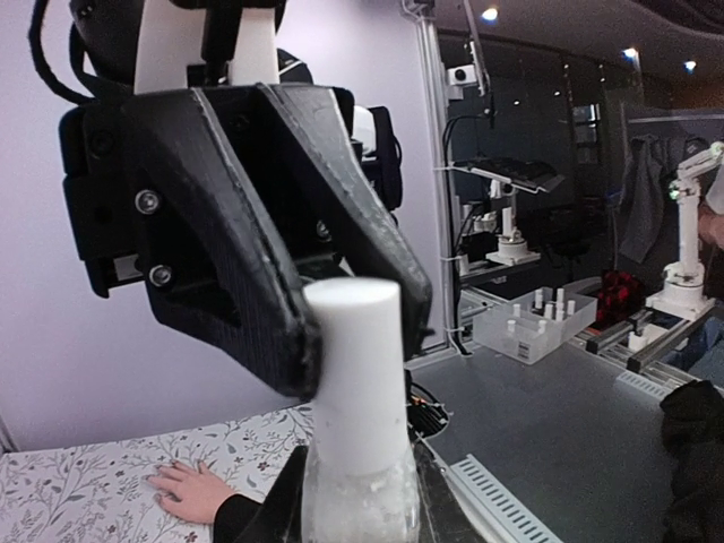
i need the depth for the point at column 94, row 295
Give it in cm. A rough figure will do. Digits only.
57
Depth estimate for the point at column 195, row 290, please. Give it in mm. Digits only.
95
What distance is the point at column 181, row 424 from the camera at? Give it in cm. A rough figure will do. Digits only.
66
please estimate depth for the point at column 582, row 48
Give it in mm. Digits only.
3452
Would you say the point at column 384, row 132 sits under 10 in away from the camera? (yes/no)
No
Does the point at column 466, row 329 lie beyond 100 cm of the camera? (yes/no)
No
